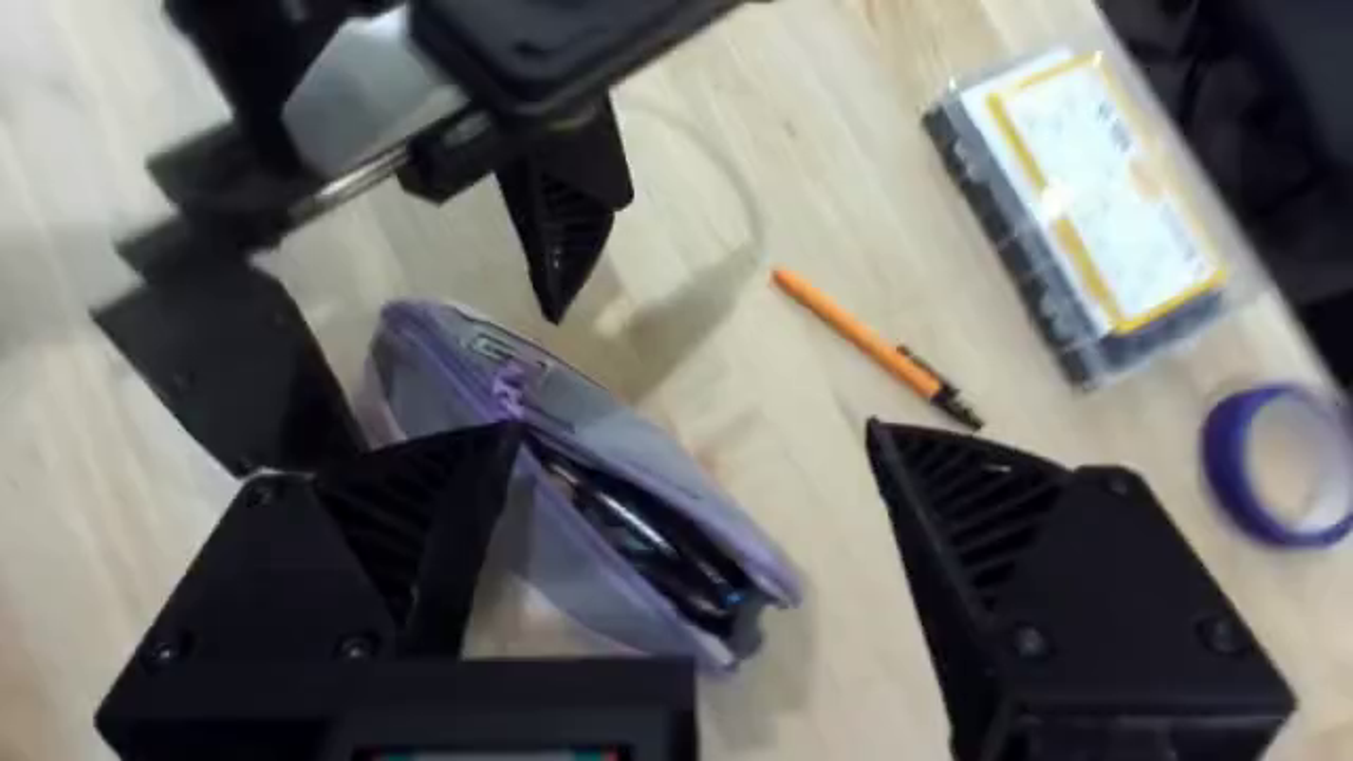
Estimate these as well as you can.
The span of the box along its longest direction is 0.19 meters.
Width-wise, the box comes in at 0.12 meters.
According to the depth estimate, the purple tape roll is 0.47 meters from the camera.
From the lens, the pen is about 0.43 meters away.
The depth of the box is 0.45 meters.
